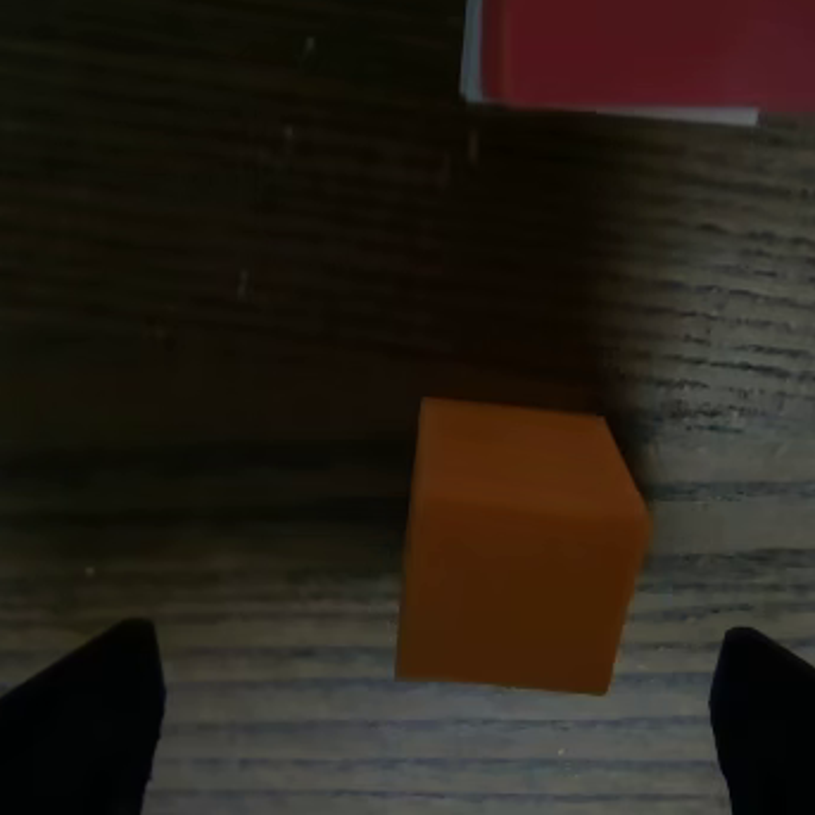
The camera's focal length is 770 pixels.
### how much do i slide the jaws over and up or down so they're lined up on the orange cube located at [521, 542]
Roughly is fine. Answer in a sentence.
Adjust 1 cm right and 2 cm up.

### How far back from the lens is the orange cube located at [521, 542]? Roughly is fine. Answer in a sentence.
Its depth is about 8 cm.

